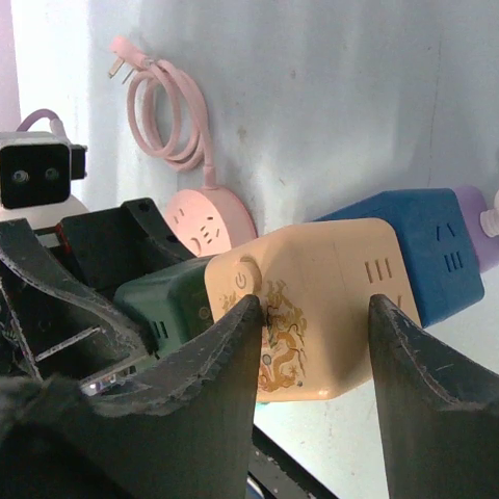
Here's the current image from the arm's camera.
### If the camera focused exactly on the small round button seen at (246, 276), would the pink round socket seen at (207, 217) be blurred because it lies behind the focus or in front of the focus?
Behind the focus

### If the camera's far clipping plane were pulled steadily inward, which of the small round button seen at (246, 276) or the pink round socket seen at (207, 217) would get clipped first?
The pink round socket

